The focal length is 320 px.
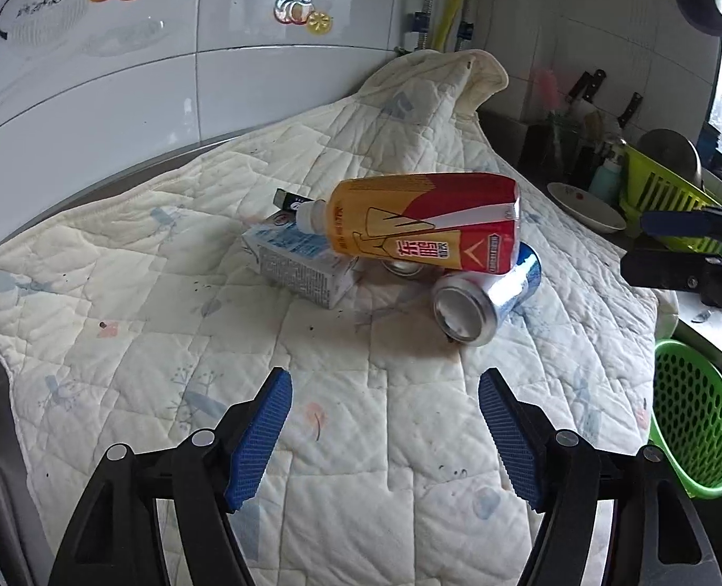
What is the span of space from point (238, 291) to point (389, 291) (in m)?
0.146

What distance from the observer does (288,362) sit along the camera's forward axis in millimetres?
243

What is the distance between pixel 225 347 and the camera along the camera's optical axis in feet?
0.810

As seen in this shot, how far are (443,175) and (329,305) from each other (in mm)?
146

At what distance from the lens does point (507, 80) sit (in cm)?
37.3

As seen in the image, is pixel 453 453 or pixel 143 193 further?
pixel 143 193

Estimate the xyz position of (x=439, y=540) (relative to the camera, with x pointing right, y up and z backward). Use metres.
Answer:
(0.043, -0.148, -0.148)

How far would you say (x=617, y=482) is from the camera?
0.053m

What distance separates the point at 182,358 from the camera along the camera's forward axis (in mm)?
233

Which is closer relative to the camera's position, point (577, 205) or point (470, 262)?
point (470, 262)

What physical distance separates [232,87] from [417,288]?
0.312 meters

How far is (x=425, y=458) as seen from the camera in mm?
190

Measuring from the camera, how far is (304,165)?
0.400 meters

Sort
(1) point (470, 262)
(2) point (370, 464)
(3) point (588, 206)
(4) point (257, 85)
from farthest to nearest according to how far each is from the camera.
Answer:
(3) point (588, 206) > (4) point (257, 85) > (1) point (470, 262) > (2) point (370, 464)

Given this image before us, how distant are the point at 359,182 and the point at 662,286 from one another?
214mm

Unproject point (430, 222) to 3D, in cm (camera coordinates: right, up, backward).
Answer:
(4.6, 4.7, -20.8)

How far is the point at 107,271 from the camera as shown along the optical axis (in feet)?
0.836

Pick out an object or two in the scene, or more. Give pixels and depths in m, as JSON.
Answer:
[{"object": "quilted cream cloth", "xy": [331, 475], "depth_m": 0.180}]
